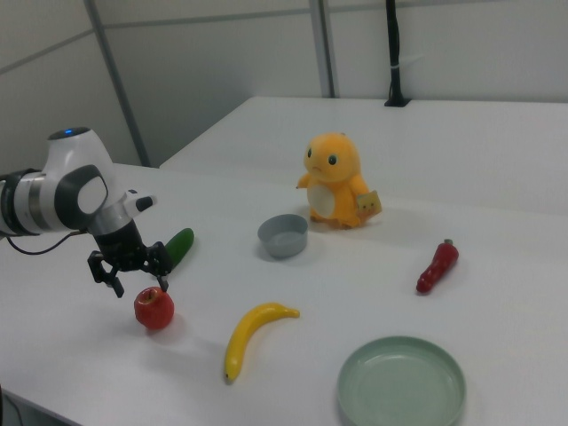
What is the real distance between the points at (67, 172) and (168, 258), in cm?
27.1
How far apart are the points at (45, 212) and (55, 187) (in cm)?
4.0
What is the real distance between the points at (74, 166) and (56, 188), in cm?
5.4
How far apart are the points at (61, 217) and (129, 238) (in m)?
0.17
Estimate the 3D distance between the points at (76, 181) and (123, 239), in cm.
17.2
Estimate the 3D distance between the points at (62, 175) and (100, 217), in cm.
12.4
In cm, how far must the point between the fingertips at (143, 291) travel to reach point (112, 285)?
6.0
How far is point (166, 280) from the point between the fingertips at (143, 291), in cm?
6.1
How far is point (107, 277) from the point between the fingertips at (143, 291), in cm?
7.4
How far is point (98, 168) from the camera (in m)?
0.88
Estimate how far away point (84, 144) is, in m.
0.86
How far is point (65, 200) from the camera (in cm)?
79.7
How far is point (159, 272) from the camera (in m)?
1.01
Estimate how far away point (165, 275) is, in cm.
103.4
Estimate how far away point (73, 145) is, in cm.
84.4
